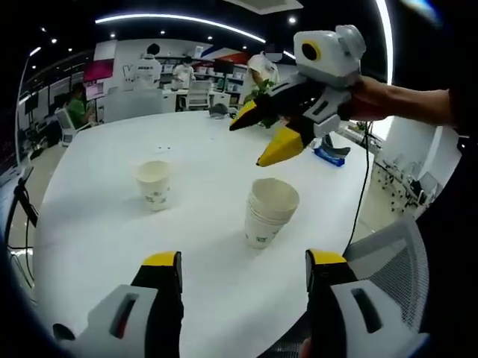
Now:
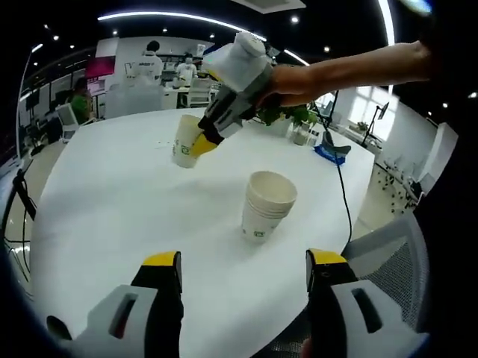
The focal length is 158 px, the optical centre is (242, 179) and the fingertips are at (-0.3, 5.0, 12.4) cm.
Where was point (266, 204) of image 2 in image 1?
[268, 211]
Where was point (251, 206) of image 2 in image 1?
[253, 213]
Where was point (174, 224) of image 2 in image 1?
[176, 229]
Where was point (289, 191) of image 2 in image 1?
[291, 197]
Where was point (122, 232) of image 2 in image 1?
[123, 237]
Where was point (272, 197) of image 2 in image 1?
[275, 204]
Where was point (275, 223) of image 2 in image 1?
[277, 229]
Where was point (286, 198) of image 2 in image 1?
[288, 205]
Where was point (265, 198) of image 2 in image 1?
[267, 205]
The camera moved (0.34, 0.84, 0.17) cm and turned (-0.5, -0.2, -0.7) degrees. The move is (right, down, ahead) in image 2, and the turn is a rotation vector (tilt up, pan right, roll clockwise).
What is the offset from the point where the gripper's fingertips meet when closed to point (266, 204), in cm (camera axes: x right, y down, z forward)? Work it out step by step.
In image 1: (268, 211)
Lens distortion: small
Without the rotation = (268, 211) rotated by (0.5, 0.2, 0.7) degrees = (268, 210)
Parallax in y = 210 − 204 = 6 px, too small to triangulate
Depth by eye ≈ 20.6 cm
Right of the camera = (x − centre x) × depth ÷ focal length = (266 − 242) × 20.6 ÷ 158 = 3.1 cm
Down from the camera = (y − centre y) × depth ÷ focal length = (204 − 179) × 20.6 ÷ 158 = 3.3 cm
From the fingertips = (right, down, depth) − fingertips = (3.1, 3.3, 20.6) − (-0.3, 5.0, 12.4) = (3.4, -1.7, 8.2) cm
Between the fingers? no
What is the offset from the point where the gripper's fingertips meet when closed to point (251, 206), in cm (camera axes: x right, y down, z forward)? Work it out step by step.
In image 1: (253, 213)
Lens distortion: small
Without the rotation = (253, 213) rotated by (0.5, 0.2, 0.7) degrees = (253, 212)
Parallax in y = 212 − 206 = 6 px, too small to triangulate
Depth by eye ≈ 21.9 cm
Right of the camera = (x − centre x) × depth ÷ focal length = (251 − 242) × 21.9 ÷ 158 = 1.2 cm
Down from the camera = (y − centre y) × depth ÷ focal length = (206 − 179) × 21.9 ÷ 158 = 3.7 cm
From the fingertips = (right, down, depth) − fingertips = (1.2, 3.7, 21.9) − (-0.3, 5.0, 12.4) = (1.5, -1.3, 9.5) cm
Between the fingers? no
